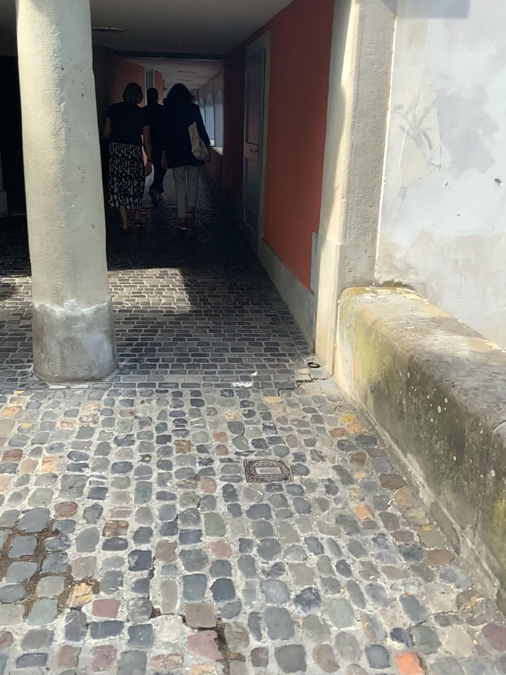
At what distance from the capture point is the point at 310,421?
10.8 feet

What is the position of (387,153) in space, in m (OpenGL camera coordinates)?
(0.71, 0.97, -3.44)

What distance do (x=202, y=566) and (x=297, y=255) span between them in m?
2.68

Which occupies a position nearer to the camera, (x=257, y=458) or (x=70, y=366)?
(x=257, y=458)

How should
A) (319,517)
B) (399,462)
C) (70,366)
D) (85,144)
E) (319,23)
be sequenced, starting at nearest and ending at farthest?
(319,517), (399,462), (85,144), (70,366), (319,23)

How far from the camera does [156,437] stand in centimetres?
307

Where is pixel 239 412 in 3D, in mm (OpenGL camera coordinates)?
(-69, -383, -3354)

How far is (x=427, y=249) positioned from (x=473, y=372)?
54.1 inches

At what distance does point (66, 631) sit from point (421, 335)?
5.88 ft

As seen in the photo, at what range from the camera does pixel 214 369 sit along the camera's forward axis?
3843mm

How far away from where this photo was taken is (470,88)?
338cm

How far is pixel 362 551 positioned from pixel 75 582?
1.00 m

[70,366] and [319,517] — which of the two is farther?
[70,366]

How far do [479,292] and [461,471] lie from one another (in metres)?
1.74

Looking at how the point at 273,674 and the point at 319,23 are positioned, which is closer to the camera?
the point at 273,674

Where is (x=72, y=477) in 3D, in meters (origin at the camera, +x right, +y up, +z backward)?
(-0.74, -0.58, -2.72)

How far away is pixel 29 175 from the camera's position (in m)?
3.33

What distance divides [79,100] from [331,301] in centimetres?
167

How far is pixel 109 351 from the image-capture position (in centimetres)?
399

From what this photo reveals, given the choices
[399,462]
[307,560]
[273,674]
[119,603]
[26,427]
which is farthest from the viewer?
[26,427]

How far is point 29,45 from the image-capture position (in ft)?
10.2

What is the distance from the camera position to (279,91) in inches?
192

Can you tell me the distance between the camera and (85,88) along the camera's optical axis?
10.6ft
